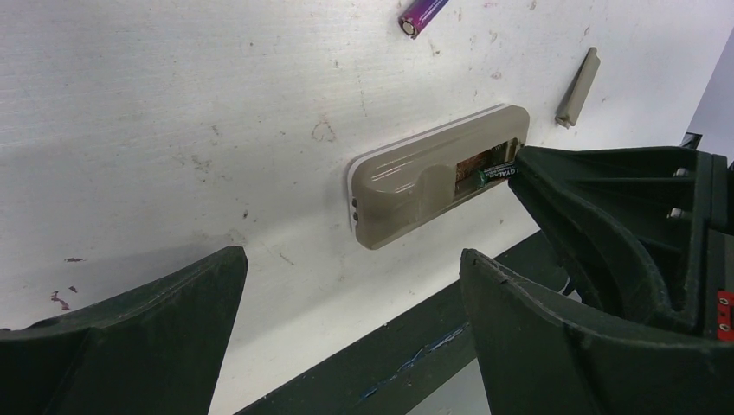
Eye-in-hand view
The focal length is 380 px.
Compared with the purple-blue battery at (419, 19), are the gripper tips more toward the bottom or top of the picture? bottom
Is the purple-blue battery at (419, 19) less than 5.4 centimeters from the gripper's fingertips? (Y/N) N
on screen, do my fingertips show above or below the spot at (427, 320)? above
